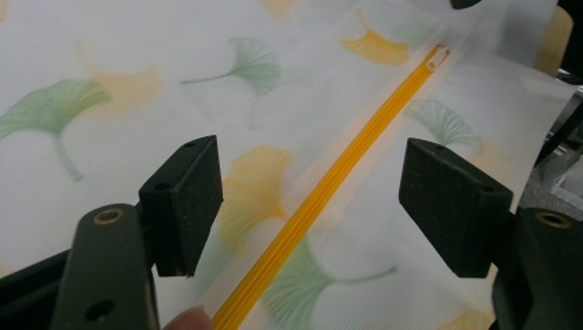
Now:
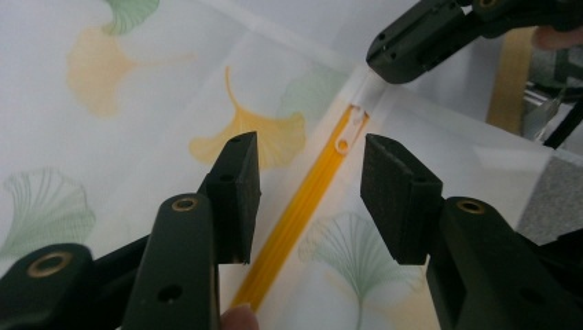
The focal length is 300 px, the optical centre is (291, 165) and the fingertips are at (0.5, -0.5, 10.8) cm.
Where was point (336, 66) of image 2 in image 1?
[428, 24]
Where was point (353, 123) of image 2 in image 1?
[439, 54]
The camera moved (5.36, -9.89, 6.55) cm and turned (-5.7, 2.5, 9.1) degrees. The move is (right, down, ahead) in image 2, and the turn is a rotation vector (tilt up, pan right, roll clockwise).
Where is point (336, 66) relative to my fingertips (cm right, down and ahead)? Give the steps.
Match in image 1: (428, 24)
Lens distortion: small
Corrected for the turn = (428, 24) rotated by (5.7, -2.5, -9.1) degrees = (393, -31)
Parallax in y = -31 - 66 = -97 px
Pixels from centre = -31 - 165 = -196 px
Depth = (focal length * move down - pixels from centre * move ahead) / parallax = (300 * (-9.89) - (-196) * 6.55) / (-97) = (-2967 - (-1283.8)) / (-97) = -1683.2 / (-97) = 17.4 cm
Right of the camera = (x - centre x) * depth / focal length = (336 - 291) * 17.4 / 300 = 2.6 cm
Down from the camera = (y - centre y) * depth / focal length = (66 - 165) * 17.4 / 300 = -5.7 cm
Offset = (right, down, depth) - fingertips = (2.6, -5.7, 17.4) - (0.5, -0.5, 10.8) = (2.1, -5.2, 6.6) cm
If I closed now, would that point be between the fingertips? no
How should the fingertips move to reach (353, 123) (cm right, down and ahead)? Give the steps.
Match in image 1: (439, 54)
Lens distortion: small
Corrected for the turn = (439, 54) rotated by (5.7, -2.5, -9.1) degrees = (407, -1)
Parallax in y = -1 - 123 = -124 px
Pixels from centre = -1 - 165 = -166 px
Depth = (focal length * move down - pixels from centre * move ahead) / parallax = (300 * (-9.89) - (-166) * 6.55) / (-124) = (-2967 - (-1087.3)) / (-124) = -1879.7 / (-124) = 15.2 cm
Right of the camera = (x - centre x) * depth / focal length = (353 - 291) * 15.2 / 300 = 3.1 cm
Down from the camera = (y - centre y) * depth / focal length = (123 - 165) * 15.2 / 300 = -2.1 cm
Offset = (right, down, depth) - fingertips = (3.1, -2.1, 15.2) - (0.5, -0.5, 10.8) = (2.6, -1.6, 4.4) cm
If I closed now, would that point be between the fingertips? no
